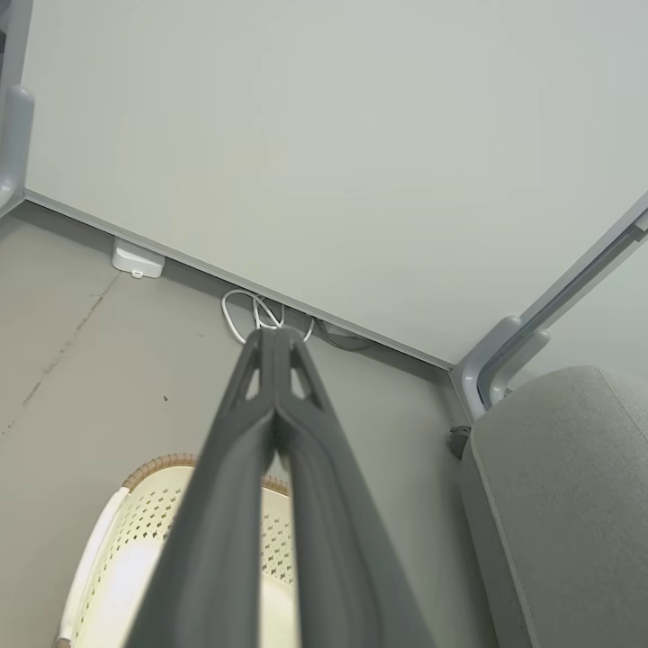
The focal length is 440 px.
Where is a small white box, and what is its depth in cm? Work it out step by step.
Pixel: (133, 259)
Opposite edges: (113, 252), (161, 272)
Span in the image = √((161 − 113)² + (272 − 252)²) = 52 px
Physical span ≈ 9.3 cm
Depth = focal length × physical span / span in the image = 440 × 9.3 / 52 = 78.7 cm
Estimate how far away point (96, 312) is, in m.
0.716
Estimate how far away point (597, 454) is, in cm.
51.9
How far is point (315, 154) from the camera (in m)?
0.693
